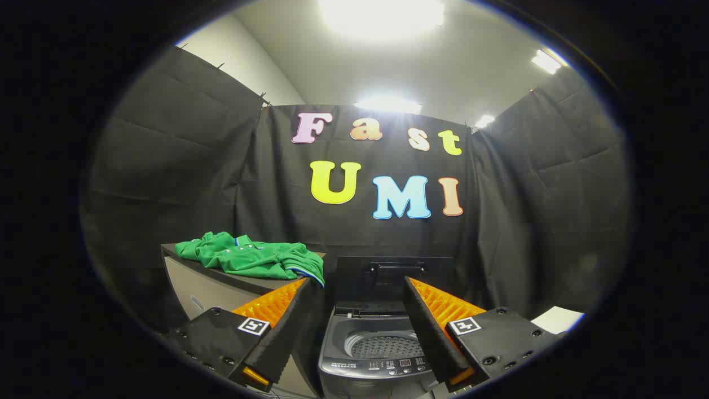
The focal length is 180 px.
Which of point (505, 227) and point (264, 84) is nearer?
point (505, 227)

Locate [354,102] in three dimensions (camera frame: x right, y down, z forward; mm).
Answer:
(-16, -1829, 2665)

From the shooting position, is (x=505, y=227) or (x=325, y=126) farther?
(x=325, y=126)

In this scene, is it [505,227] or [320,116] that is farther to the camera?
[320,116]

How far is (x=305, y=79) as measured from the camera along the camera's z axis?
2.091 meters

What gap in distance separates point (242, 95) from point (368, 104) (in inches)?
80.44

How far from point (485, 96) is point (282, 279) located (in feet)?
11.011

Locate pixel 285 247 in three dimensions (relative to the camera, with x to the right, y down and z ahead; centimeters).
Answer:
(-16.9, 13.2, 41.5)

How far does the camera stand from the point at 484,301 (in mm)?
742

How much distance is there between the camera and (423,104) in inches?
97.58

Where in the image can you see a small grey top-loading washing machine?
(379, 364)

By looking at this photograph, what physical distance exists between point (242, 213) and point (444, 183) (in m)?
1.329

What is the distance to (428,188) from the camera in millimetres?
1147

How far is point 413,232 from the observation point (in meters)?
1.069

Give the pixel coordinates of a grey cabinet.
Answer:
(204, 290)

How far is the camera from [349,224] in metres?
1.084

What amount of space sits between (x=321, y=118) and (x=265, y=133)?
0.434 m

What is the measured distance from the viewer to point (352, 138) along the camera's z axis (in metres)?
1.248

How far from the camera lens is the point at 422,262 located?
491mm

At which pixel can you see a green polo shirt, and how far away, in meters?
[252,258], 0.300 meters
